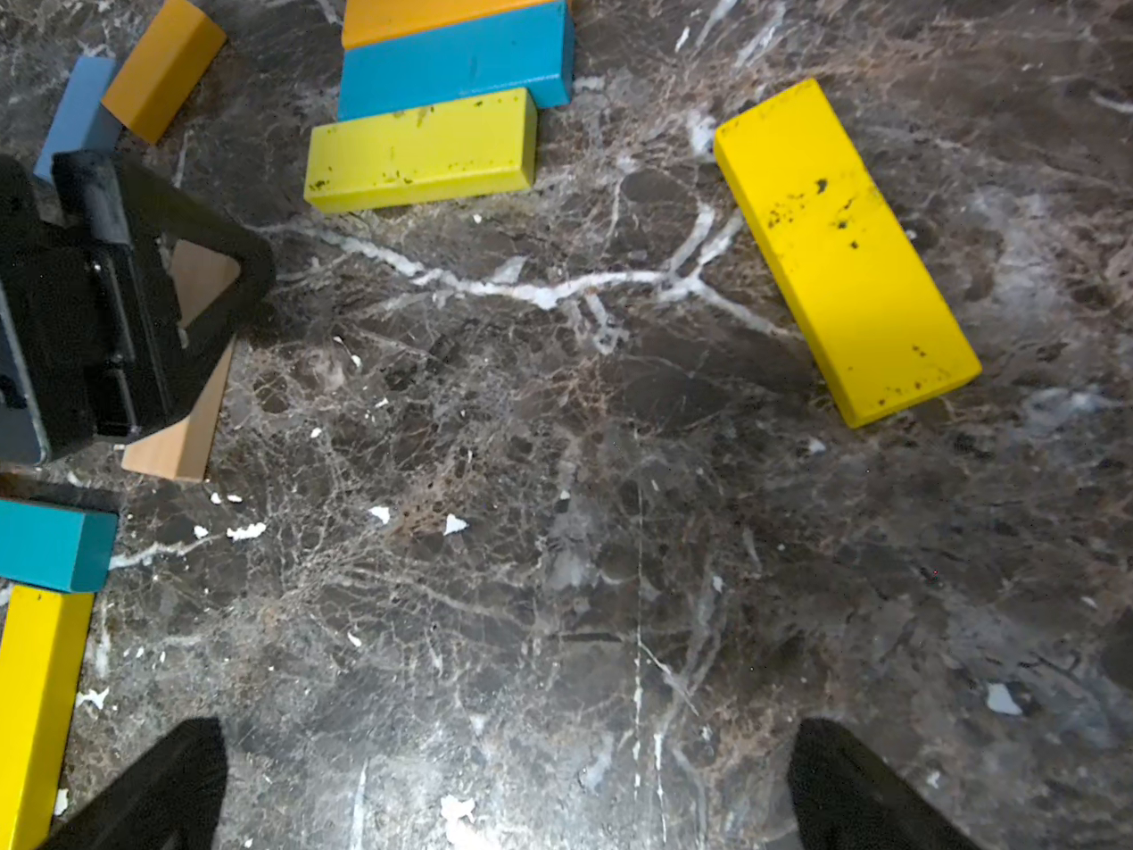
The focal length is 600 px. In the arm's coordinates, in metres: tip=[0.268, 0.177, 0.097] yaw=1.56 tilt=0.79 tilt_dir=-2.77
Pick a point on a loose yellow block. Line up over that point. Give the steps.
Loose yellow block: at (847, 251)
Where the gripper would land: (613, 666)
Offset right in the picture ≈ 0.070 m
Offset up in the picture ≈ 0.103 m
Picture right, in the arm's axes = (cos(yaw), sin(yaw)) = (cos(1.56), sin(1.56)) = (0.011, 1.000)
Picture up, in the arm's axes = (-sin(yaw), cos(yaw)) = (-1.000, 0.011)
Move = offset right × picture right + offset up × picture up = 0.070 × (0.011, 1.000) + 0.103 × (-1.000, 0.011) = (-0.102, 0.071) m
New position = tip + move = (0.268, 0.177) + (-0.102, 0.071) = (0.166, 0.248) m
Length of the move = √((-0.102)² + 0.071²) = 0.124 m
Lined up before the move (within 0.02 m)? 0.124 ≥ 0.02, so no
